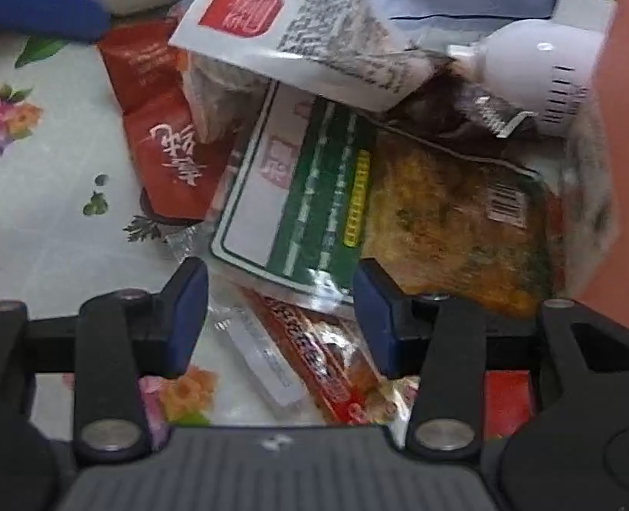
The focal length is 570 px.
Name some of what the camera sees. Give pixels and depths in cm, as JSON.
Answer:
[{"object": "red packet", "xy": [164, 145], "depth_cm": 25.3}, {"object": "small red sachet", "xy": [325, 359], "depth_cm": 20.4}, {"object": "white bottle", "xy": [539, 68], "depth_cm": 25.0}, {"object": "green-labelled packet", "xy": [386, 214], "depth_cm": 22.8}]

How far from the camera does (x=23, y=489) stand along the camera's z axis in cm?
4.9

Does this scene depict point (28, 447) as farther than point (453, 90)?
No

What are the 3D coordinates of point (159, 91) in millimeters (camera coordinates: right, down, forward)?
(-81, -84, 279)

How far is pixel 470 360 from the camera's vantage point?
79mm

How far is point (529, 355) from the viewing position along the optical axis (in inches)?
3.55

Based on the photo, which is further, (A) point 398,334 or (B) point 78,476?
(A) point 398,334

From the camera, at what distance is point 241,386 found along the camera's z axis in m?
0.208

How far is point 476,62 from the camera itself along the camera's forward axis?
0.876ft

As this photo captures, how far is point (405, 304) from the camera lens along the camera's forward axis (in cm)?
10.3

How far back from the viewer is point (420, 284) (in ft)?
0.710

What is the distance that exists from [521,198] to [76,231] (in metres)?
0.201

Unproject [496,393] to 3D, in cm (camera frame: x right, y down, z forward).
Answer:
(6.7, 5.3, 20.0)

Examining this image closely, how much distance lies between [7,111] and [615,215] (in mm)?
309

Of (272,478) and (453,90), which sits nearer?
(272,478)

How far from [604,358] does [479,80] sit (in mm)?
219

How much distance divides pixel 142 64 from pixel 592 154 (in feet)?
0.736

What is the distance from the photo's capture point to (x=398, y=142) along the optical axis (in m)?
0.250
